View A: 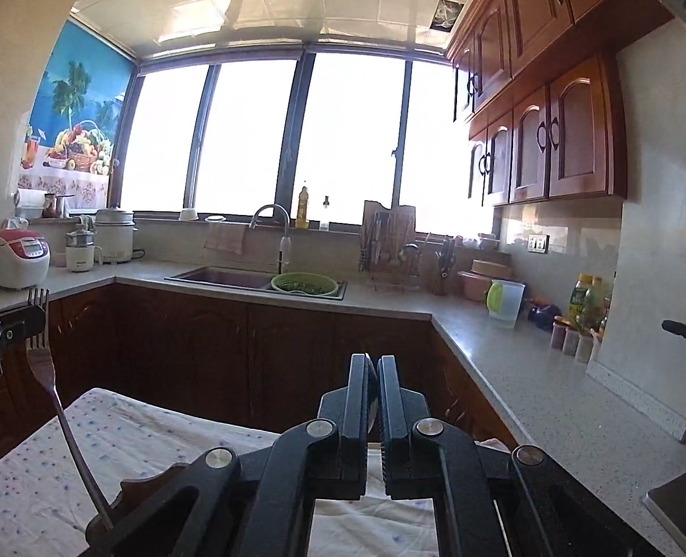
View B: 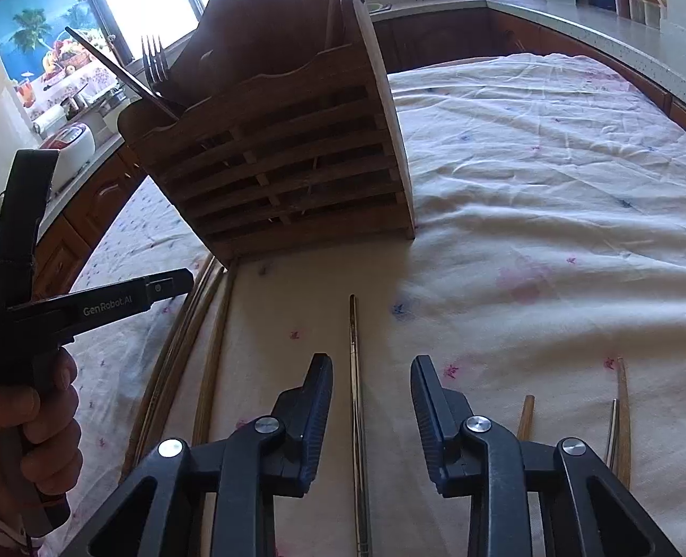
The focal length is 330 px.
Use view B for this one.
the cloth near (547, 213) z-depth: 0.16 metres.
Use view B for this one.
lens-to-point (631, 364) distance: 0.10 metres.
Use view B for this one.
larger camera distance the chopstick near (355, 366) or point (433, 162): Point (433, 162).
